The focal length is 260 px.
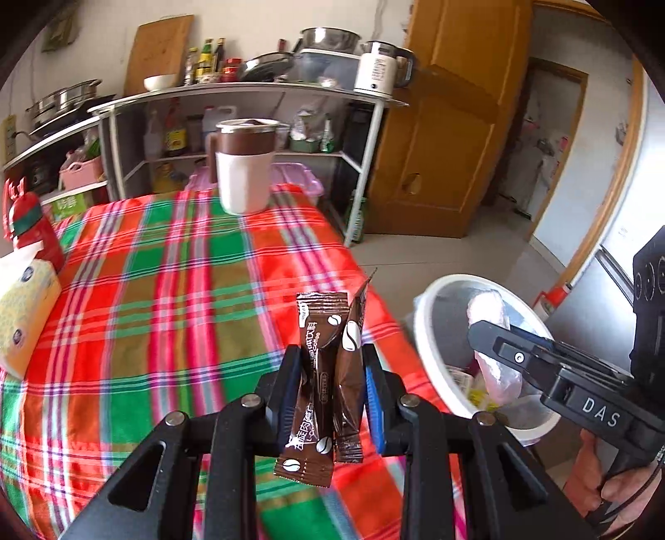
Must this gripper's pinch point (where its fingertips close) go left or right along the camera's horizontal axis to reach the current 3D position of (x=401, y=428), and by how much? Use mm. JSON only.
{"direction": "right", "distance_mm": 23}

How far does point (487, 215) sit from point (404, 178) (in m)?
1.565

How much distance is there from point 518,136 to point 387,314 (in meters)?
3.252

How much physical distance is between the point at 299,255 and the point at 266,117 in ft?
3.729

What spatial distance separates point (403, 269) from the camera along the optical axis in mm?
1201

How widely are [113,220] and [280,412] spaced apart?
42.1 centimetres

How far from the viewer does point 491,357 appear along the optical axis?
12.0cm

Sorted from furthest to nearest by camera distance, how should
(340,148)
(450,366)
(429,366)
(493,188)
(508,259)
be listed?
(493,188) > (508,259) > (340,148) > (450,366) > (429,366)

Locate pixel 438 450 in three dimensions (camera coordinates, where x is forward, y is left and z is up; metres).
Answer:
(0.054, -0.029, -0.044)

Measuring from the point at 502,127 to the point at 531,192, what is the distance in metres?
2.416

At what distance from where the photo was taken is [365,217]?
3.920 ft

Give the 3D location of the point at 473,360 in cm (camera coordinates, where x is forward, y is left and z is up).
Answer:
(36.6, -24.1, -12.5)

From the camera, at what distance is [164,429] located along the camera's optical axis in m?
0.058

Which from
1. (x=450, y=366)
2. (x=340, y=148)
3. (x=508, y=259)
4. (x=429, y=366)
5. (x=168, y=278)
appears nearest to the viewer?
(x=429, y=366)

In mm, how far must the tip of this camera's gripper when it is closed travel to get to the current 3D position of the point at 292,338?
92

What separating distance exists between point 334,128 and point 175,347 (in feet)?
4.257

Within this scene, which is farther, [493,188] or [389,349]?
[493,188]

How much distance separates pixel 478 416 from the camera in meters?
0.065

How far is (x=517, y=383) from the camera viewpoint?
11.2 cm

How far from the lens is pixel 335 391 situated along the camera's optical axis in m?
0.102

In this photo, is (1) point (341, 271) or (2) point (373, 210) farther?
(2) point (373, 210)

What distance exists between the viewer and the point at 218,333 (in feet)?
0.678

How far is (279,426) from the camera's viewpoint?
71 mm

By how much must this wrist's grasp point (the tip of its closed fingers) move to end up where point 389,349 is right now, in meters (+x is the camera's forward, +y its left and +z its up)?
(0.095, -0.056, -0.024)

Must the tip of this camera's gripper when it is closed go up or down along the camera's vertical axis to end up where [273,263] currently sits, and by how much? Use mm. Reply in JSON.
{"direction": "up", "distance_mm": 59}

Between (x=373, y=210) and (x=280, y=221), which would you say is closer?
(x=280, y=221)

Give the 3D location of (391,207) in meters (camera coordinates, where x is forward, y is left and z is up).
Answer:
(1.271, -0.330, 0.413)
